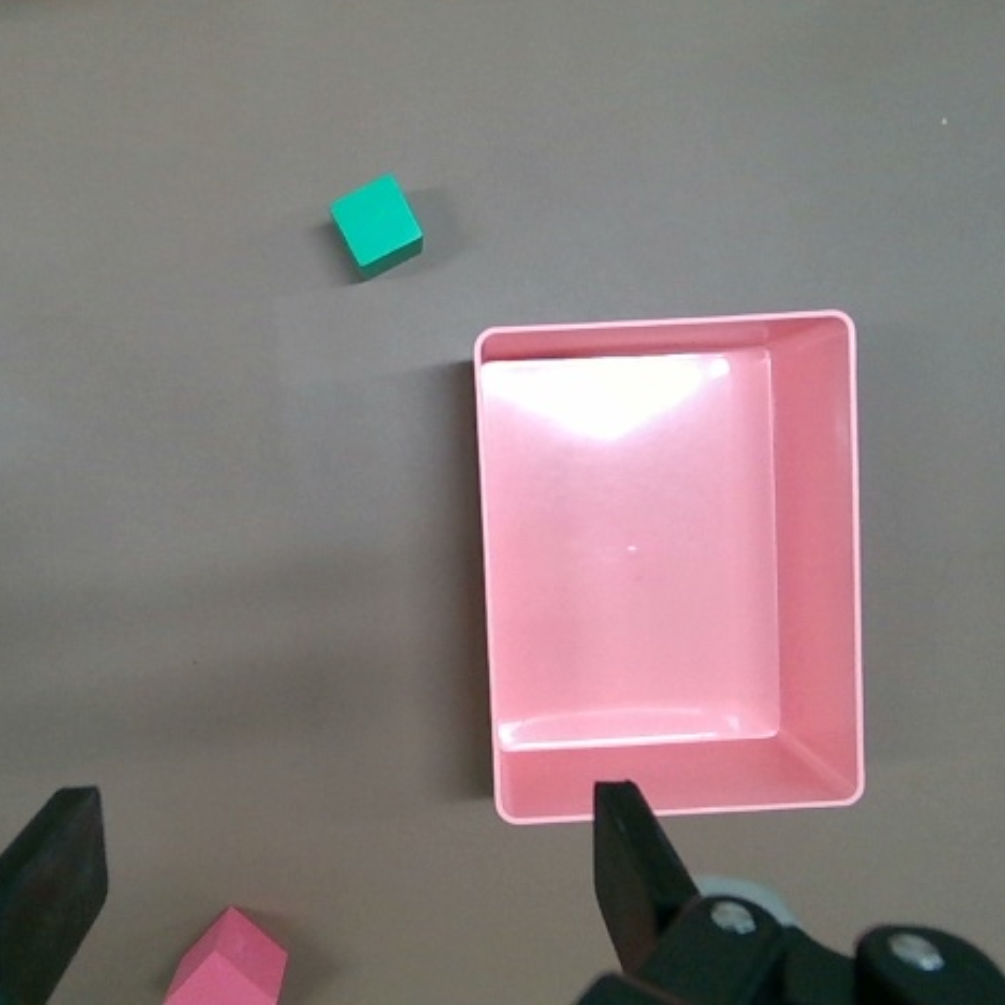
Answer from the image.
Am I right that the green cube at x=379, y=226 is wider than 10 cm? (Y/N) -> N
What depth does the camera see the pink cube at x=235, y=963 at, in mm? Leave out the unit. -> 597
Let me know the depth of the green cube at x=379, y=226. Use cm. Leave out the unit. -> 57.2
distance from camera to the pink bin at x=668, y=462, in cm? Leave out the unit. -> 62.6
